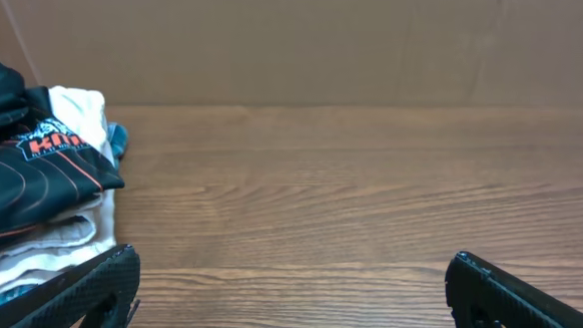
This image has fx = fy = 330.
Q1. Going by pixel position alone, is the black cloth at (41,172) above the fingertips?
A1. Yes.

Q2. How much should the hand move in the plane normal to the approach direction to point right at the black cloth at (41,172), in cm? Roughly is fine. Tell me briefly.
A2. Go 19 centimetres to the left and 5 centimetres down.

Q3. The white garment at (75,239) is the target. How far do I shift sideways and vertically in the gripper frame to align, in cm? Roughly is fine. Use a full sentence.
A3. The gripper should go 18 centimetres to the left and 11 centimetres down.

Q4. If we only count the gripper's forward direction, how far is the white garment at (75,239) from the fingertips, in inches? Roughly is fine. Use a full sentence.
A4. In the pointing direction, the distance still to close between the jaws and the white garment at (75,239) is 5 inches.

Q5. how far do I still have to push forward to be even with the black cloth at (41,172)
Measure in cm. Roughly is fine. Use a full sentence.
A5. The gripper's remaining advance to be level with the black cloth at (41,172) is 14 centimetres.

